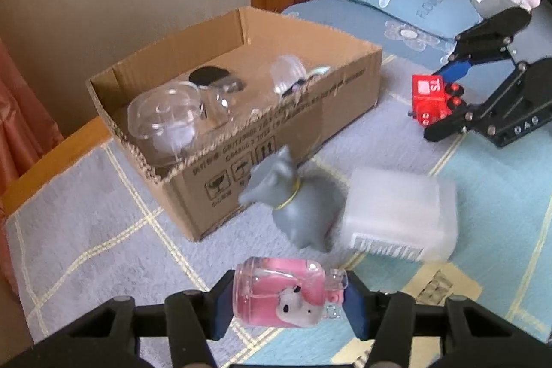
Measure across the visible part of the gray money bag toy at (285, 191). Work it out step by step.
Real size ≈ 7.3 cm
Endpoints: (254, 168), (332, 227)
Size in pixels = √((332 − 254)² + (227 − 168)²) = 98 px
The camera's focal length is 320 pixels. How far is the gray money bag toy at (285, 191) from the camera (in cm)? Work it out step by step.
Distance = focal length × real size ÷ size in pixels = 320 × 7.3 ÷ 98 = 23.8 cm
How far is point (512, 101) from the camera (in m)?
0.182
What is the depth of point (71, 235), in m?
0.260
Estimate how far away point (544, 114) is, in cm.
16.3
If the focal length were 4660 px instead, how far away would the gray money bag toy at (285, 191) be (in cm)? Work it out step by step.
Distance = focal length × real size ÷ size in pixels = 4660 × 7.3 ÷ 98 = 347.1 cm
